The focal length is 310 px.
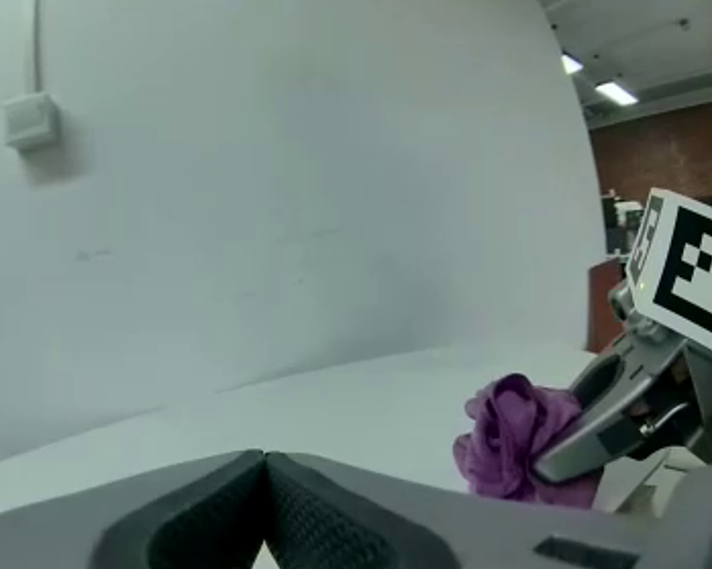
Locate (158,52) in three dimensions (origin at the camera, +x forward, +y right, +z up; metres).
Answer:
(0.436, -0.346, 0.470)

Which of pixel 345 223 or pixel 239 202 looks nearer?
pixel 239 202

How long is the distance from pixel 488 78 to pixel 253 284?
97.5 centimetres

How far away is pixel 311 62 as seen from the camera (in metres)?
0.602

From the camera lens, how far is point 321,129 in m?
0.617

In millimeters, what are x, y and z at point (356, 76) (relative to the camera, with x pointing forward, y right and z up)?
(659, 24, 480)

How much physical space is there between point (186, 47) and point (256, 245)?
1.422 feet

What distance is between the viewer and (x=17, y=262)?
32.5 cm

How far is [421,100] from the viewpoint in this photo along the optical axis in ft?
2.485

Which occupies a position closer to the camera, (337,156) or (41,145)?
(41,145)

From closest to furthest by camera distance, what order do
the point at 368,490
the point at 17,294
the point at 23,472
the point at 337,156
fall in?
the point at 368,490 < the point at 23,472 < the point at 17,294 < the point at 337,156

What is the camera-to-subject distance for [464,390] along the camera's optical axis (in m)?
0.479

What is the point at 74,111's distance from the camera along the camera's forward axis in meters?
0.364

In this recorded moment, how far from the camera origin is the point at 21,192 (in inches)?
12.71

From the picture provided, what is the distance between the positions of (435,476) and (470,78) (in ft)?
3.339

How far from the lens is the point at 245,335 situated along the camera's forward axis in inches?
21.72

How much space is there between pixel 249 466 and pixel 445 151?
860mm

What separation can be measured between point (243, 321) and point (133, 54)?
0.579 m

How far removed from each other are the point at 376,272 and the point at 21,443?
2.751 ft

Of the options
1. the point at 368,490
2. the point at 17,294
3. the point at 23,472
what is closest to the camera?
the point at 368,490

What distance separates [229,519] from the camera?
7.2cm

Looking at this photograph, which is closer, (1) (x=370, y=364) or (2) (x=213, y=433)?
(2) (x=213, y=433)

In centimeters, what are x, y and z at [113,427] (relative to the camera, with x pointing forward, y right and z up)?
(39.6, -41.5, -26.0)
